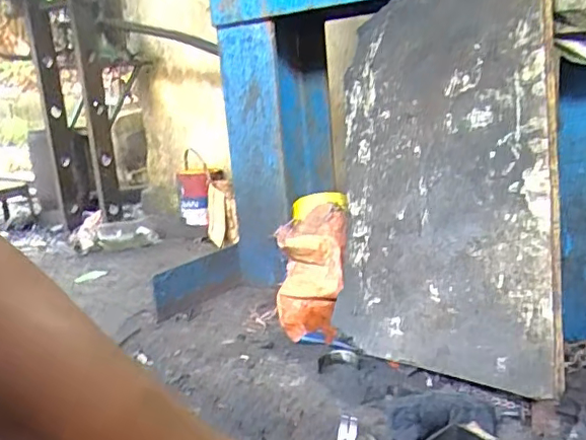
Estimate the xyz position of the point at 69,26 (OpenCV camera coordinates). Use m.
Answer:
(-0.718, -0.620, 1.840)

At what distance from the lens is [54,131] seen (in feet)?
6.525

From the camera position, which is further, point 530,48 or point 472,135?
point 472,135

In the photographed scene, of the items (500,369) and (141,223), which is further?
(141,223)

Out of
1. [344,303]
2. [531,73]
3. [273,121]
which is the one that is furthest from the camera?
[273,121]

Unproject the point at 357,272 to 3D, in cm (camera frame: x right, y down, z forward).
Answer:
(12.6, 10.2, 111.9)

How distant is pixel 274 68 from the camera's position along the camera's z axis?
124.0 cm

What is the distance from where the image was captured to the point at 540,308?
2.458 ft

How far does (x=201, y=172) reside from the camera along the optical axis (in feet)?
6.470

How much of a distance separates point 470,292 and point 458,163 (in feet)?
0.658

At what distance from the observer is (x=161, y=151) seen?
225.6 cm

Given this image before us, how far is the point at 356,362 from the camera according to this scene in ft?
3.308

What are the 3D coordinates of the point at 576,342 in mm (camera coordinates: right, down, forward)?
(496, 214, 1002)

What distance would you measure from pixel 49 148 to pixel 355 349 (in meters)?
1.483

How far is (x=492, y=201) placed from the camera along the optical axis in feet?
2.758

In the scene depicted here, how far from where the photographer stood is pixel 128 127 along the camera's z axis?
2.793 meters

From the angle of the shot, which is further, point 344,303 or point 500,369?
point 344,303

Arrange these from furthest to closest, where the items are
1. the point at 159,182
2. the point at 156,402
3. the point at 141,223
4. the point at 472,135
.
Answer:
the point at 159,182, the point at 141,223, the point at 472,135, the point at 156,402

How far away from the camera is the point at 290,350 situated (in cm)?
109.5

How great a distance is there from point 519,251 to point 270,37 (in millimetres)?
681

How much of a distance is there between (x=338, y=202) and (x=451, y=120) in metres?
0.439

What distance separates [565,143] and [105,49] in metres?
1.514

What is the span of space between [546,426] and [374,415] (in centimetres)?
24.2
